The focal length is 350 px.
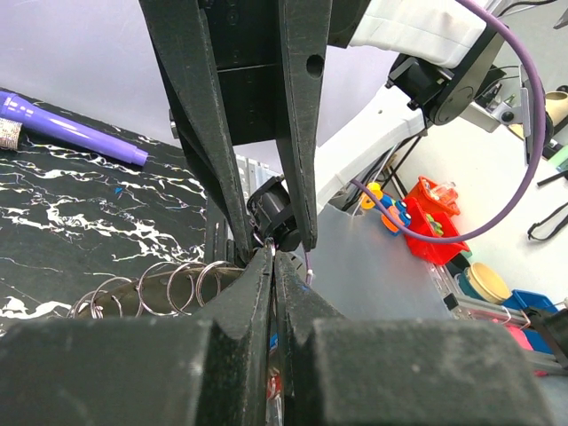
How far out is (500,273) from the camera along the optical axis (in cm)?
217.3

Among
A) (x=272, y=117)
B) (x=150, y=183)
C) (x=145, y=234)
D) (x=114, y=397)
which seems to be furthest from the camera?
(x=150, y=183)

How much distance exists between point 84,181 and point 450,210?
2.544 m

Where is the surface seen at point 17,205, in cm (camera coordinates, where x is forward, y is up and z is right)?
(43.8, 1.3, -33.2)

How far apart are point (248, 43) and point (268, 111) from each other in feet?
0.134

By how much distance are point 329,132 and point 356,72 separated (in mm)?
133

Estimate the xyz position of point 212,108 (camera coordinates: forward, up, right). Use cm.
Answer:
(14.4, 4.5, -2.7)

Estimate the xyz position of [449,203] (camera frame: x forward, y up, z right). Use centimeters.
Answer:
(258.4, 9.1, 128.6)

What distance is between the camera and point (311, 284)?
0.334 ft

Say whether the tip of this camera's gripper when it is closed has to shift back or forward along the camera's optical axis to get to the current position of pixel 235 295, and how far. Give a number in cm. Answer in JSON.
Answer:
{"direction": "back", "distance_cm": 5.6}

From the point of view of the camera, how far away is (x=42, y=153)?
516 millimetres

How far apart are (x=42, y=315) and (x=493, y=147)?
285.3 centimetres

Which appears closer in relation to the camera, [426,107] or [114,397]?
[114,397]

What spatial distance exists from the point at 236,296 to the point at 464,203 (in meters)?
2.909

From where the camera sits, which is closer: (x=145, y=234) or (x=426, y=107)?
(x=426, y=107)

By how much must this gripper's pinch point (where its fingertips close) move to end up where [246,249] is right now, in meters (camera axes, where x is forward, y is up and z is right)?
(0.006, 0.003, -0.012)

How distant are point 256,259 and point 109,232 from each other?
412 mm

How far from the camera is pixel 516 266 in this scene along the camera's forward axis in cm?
212.4

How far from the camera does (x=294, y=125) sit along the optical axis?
151mm

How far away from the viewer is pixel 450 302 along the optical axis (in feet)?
2.467

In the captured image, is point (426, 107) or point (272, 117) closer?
point (272, 117)

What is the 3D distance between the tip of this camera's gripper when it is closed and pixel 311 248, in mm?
24

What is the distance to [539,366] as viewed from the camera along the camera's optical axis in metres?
0.031

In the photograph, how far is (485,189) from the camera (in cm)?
249.7

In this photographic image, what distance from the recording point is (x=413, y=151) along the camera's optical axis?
121.56 inches

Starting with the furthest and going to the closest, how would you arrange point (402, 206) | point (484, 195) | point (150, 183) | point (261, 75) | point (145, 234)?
point (484, 195) → point (402, 206) → point (150, 183) → point (145, 234) → point (261, 75)

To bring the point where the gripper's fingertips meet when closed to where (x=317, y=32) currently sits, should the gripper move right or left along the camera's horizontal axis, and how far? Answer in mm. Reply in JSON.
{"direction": "right", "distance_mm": 18}
